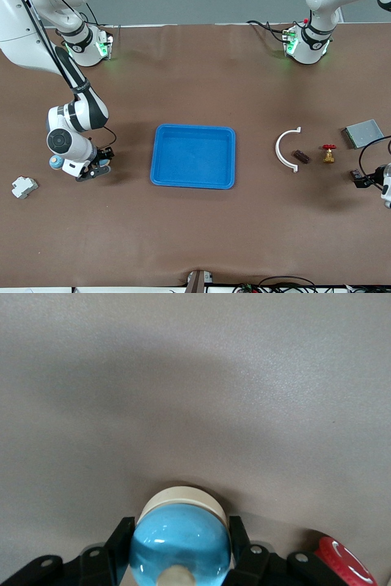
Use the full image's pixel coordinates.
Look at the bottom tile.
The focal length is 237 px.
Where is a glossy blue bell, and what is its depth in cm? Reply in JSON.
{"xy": [180, 540], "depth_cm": 12.2}
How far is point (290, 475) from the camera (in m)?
0.151
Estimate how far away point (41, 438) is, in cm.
14.7
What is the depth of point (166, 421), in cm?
14.3
